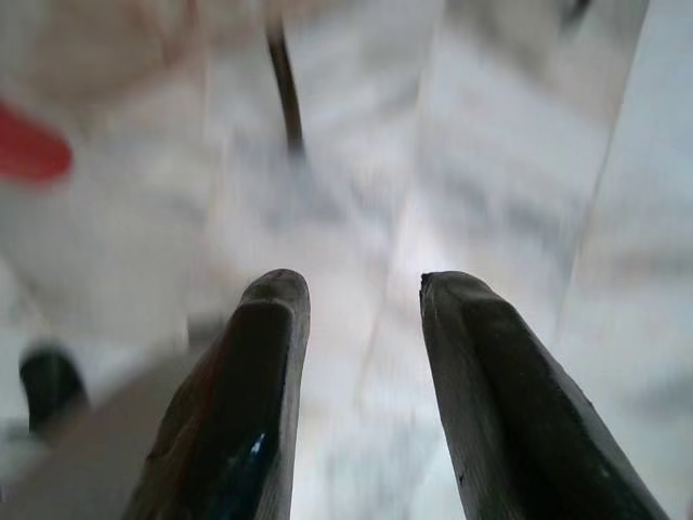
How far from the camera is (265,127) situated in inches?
25.07

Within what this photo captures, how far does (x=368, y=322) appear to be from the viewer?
0.643 meters

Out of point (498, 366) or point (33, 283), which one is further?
point (33, 283)

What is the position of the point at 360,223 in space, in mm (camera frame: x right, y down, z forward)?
(20, -41, 645)

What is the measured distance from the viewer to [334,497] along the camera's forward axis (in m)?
0.640

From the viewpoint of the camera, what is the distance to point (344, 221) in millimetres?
643

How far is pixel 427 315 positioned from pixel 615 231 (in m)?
0.734

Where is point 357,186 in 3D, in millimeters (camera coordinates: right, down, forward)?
(17, -95, 645)

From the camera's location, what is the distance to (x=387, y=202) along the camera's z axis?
649 millimetres

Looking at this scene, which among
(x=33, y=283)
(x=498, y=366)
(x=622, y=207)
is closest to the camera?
(x=498, y=366)

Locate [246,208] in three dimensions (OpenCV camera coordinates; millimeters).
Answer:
(-143, -62, 633)

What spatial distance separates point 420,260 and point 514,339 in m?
0.594

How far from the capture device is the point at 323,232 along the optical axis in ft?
2.102

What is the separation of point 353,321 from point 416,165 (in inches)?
9.76

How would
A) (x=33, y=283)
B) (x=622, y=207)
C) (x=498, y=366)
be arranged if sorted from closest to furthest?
1. (x=498, y=366)
2. (x=33, y=283)
3. (x=622, y=207)

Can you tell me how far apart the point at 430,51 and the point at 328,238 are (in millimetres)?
321

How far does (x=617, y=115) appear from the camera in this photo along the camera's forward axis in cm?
71.4

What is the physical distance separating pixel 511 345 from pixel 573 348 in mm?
723

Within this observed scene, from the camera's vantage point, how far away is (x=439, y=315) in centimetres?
8.2

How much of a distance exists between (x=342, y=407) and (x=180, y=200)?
37.9cm

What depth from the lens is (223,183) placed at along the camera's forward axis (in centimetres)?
63.2

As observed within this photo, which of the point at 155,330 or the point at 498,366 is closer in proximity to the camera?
the point at 498,366
